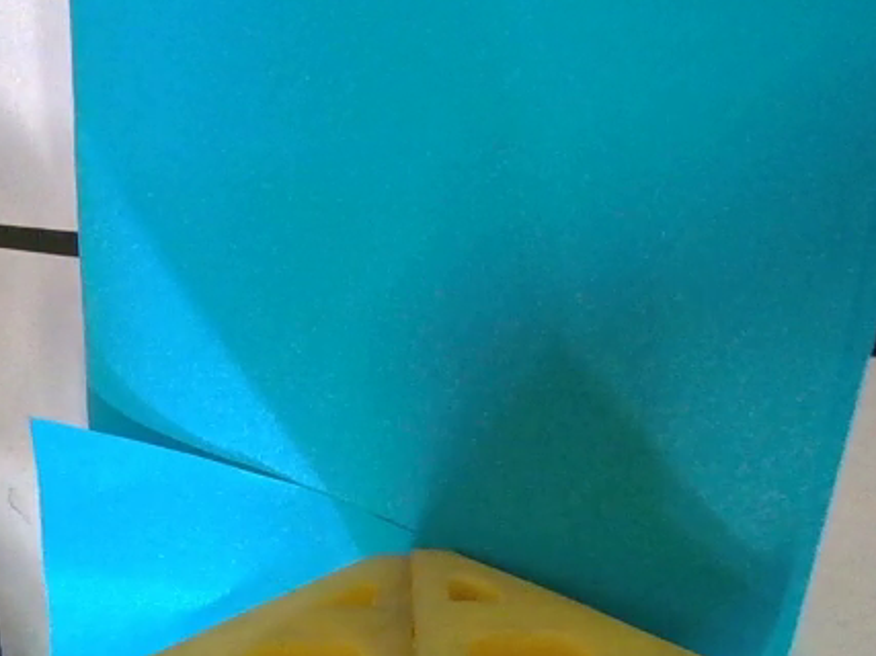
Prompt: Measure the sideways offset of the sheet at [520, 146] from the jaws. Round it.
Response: 1 centimetre right.

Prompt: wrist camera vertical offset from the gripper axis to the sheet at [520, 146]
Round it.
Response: 5 centimetres up.

